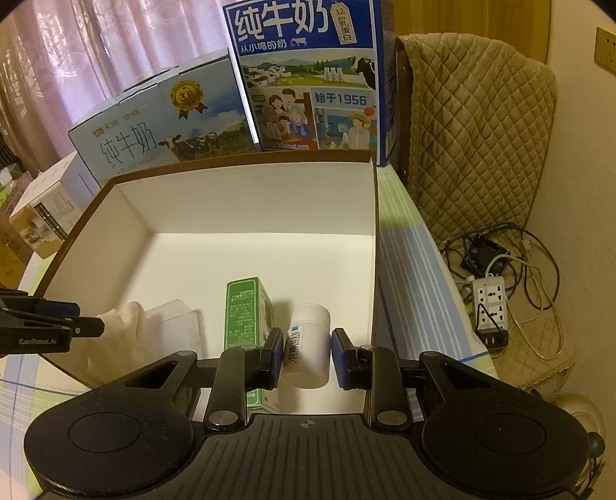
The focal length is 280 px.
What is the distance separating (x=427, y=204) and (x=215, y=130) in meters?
0.45

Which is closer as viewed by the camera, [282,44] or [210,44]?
[282,44]

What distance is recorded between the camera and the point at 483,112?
0.43 metres

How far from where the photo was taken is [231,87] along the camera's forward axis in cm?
33.6

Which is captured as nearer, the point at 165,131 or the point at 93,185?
the point at 165,131

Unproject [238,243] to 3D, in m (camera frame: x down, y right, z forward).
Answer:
(-0.030, -0.090, 0.363)

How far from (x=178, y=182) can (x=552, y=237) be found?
33.16 inches

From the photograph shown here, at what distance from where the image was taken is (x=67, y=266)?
0.835 ft

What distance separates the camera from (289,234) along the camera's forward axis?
0.36m

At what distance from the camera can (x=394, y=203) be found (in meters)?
0.37

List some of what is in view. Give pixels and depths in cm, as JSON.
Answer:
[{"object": "quilted chair", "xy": [474, 134], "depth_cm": 46.1}, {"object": "small white pill bottle", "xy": [308, 346], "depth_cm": 13.2}]

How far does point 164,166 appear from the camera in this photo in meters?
0.30

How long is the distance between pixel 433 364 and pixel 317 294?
8.79 inches

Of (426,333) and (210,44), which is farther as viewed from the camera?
(210,44)

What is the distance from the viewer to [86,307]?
0.29 metres

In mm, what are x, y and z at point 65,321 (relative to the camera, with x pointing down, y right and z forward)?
(44, -194, 166)

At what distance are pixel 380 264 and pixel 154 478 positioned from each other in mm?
301

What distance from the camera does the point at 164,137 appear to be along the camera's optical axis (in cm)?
36.2
